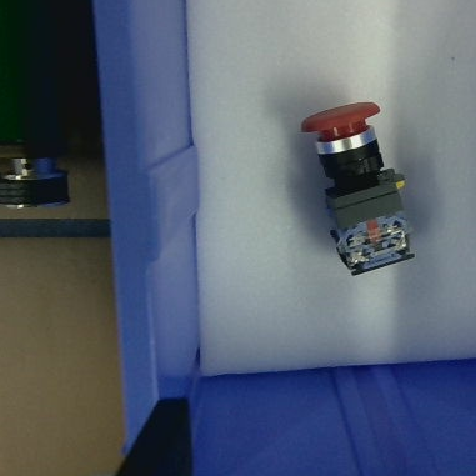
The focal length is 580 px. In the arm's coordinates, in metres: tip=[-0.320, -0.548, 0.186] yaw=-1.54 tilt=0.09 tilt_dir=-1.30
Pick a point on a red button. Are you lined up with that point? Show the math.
Red button: pixel (354, 190)
Where the gripper would land: (317, 281)
Offset right in the picture ~ 0.017 m
Offset up in the picture ~ 0.051 m
Picture right, in the arm's axes = (cos(yaw), sin(yaw)) = (cos(-1.54), sin(-1.54)) = (0.031, -1.000)
Picture up, in the arm's axes = (-sin(yaw), cos(yaw)) = (1.000, 0.031)
Move = offset right * picture right + offset up * picture up = 0.017 * (0.031, -1.000) + 0.051 * (1.000, 0.031) = (0.052, -0.015) m
Target = tip + move = (-0.320, -0.548) + (0.052, -0.015) = (-0.268, -0.563) m
Distance to move = sqrt(0.052**2 + (-0.015)**2) = 0.054 m
Lined up (within 0.02 m)? 0.054 >= 0.02, so no
